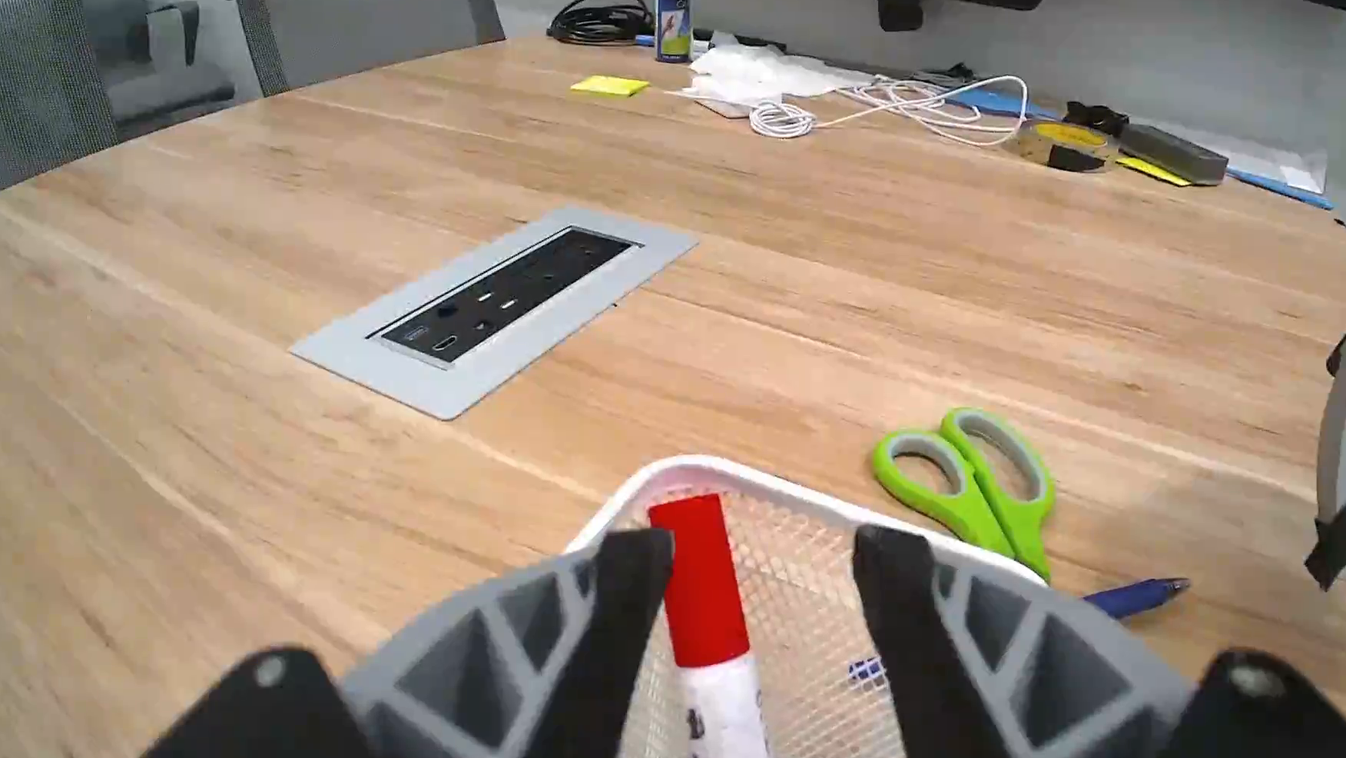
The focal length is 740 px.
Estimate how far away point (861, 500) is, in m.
0.322
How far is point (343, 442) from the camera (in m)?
0.324
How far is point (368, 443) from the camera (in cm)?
32.5
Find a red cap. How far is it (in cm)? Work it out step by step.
Pixel: (705, 586)
Edge pixels: (681, 499), (715, 664)
Size in pixels = sqrt((715 - 681)^2 + (664 - 499)^2) = 168 px
Actual size ≈ 3.6 cm
Depth = focal length * actual size / size in pixels = 740 * 3.6 / 168 = 15.9 cm
